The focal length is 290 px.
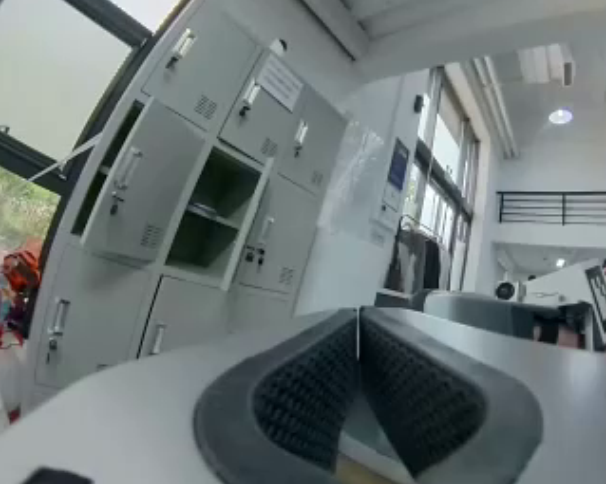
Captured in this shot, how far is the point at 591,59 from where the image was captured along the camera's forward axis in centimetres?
250.5

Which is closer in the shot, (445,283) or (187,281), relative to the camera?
(187,281)

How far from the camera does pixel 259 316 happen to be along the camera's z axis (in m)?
1.19

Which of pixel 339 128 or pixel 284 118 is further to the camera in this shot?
pixel 339 128

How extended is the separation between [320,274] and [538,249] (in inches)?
248.13

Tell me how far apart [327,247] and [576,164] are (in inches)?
263.38

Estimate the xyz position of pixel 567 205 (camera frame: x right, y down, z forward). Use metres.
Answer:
(5.663, -0.504, 4.609)

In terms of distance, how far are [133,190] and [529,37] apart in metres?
2.11

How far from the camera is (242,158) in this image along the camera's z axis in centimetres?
103.6

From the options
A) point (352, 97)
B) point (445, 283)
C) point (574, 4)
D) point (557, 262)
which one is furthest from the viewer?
point (557, 262)

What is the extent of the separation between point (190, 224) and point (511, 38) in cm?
212.0

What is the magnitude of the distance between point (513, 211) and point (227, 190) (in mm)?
6509

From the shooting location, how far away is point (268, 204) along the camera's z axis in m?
1.15

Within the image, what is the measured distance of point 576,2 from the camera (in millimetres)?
764

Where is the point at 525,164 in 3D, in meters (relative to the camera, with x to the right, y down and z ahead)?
(5.116, -1.617, 5.213)

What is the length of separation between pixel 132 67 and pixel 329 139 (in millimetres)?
1123

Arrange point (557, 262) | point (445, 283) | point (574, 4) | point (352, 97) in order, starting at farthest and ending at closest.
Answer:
point (557, 262) > point (445, 283) > point (352, 97) > point (574, 4)

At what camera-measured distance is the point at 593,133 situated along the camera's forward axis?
3.87 m

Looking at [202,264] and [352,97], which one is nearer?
[202,264]

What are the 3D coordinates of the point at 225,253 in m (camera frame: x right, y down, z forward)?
(-0.319, 0.051, 1.206)

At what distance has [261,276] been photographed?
1175 mm

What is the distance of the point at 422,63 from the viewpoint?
1693 mm

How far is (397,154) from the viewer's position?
257.9cm
